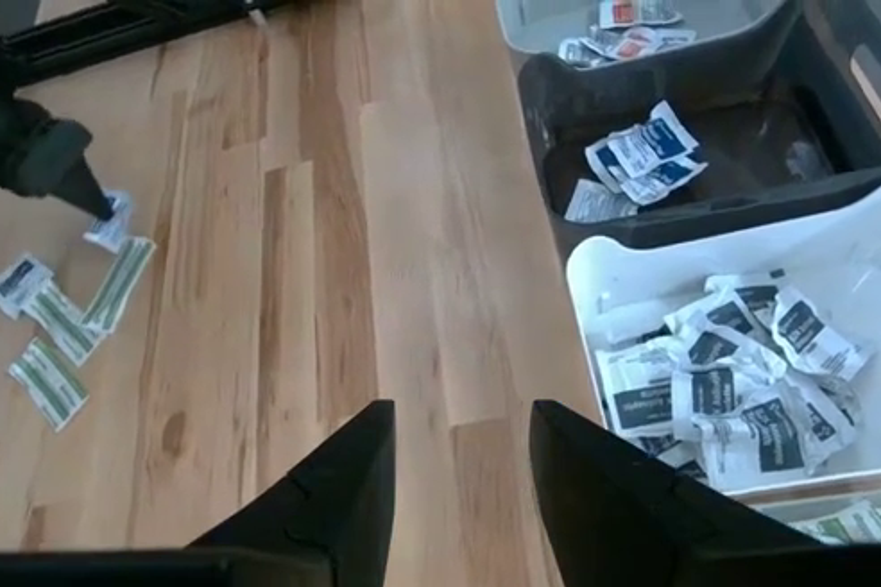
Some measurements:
Can you tell how far the white bin @ column 880, row 256 is from the camera?
1) 117 millimetres
2) 324 millimetres
3) 541 millimetres
4) 195 millimetres

2)

With the gripper opened to 20 millimetres, will the thin paper packet @ column 56, row 391 fit between the fingers?
1) Yes
2) No

2)

How far back from the lens is the white packet @ column 821, row 349?
1) 199 millimetres
2) 309 millimetres

2)

